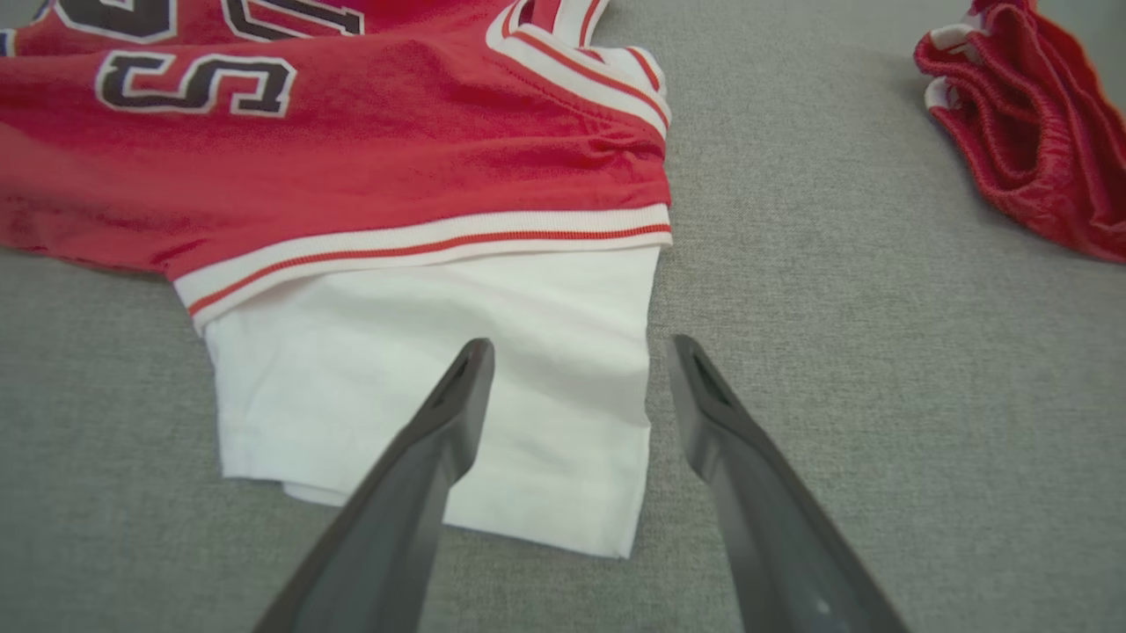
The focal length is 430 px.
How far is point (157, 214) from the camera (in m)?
0.137
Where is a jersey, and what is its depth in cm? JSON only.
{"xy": [259, 143], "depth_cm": 16.5}
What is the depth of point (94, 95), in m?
0.150
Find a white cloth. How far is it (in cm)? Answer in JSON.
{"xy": [334, 350], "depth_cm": 13.1}
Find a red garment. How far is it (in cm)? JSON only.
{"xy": [1018, 104], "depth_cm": 18.3}
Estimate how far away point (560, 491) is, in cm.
12.4
